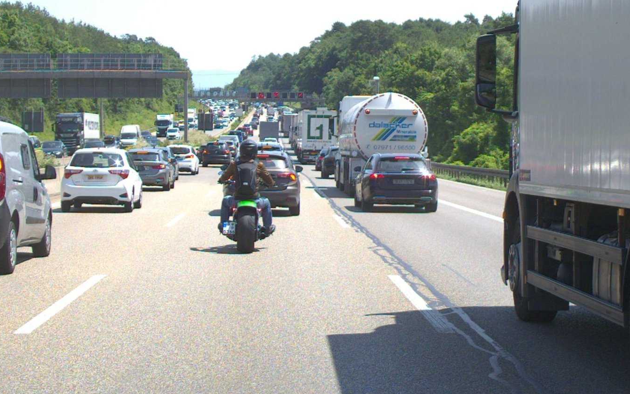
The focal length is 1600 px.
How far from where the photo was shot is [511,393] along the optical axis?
394 inches

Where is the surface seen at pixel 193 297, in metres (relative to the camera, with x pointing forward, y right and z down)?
(16.21, -1.23, 1.01)

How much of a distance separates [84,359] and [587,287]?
3.79 m

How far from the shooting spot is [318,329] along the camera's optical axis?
1354 centimetres

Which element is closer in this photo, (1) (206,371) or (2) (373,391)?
(2) (373,391)

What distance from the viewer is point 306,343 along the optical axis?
41.8 feet

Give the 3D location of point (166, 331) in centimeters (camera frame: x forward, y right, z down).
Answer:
(1325, -123, 111)

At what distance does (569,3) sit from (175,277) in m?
8.03

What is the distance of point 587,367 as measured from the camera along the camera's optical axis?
450 inches

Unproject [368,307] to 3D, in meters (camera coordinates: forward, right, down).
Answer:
(15.36, 0.52, 1.05)

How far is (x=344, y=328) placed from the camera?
1374cm

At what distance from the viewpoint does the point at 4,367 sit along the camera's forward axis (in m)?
11.1

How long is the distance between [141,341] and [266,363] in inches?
60.2

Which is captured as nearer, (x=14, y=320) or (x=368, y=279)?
(x=14, y=320)

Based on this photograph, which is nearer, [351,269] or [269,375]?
[269,375]

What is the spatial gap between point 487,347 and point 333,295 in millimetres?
4265

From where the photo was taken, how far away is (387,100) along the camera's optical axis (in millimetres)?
50950

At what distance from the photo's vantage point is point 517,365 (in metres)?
11.4

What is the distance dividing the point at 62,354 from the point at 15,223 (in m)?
6.84

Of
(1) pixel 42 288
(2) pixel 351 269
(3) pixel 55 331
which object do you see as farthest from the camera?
(2) pixel 351 269

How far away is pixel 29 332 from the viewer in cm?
1311

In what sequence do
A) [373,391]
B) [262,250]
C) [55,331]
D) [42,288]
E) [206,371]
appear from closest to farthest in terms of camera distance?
[373,391] → [206,371] → [55,331] → [42,288] → [262,250]

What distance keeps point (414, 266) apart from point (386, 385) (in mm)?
10535
